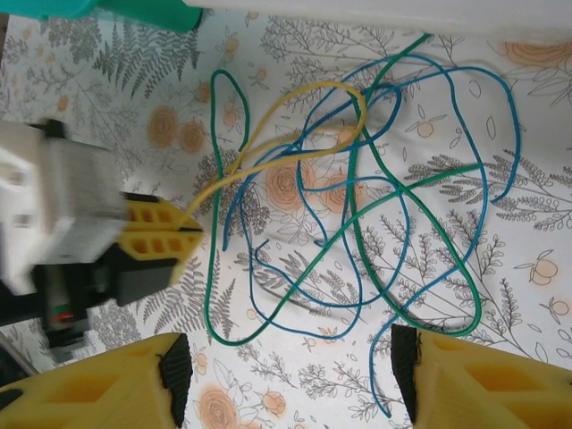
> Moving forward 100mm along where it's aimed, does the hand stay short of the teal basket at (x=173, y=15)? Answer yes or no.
Yes
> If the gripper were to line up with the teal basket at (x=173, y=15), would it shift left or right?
Left, no doubt.
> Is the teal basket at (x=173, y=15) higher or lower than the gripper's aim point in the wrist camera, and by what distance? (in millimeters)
Roughly 98mm up.
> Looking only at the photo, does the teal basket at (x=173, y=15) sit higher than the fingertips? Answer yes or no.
Yes.
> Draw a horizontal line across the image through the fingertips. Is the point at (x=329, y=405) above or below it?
In the image, the point at (x=329, y=405) is below the fingertips.
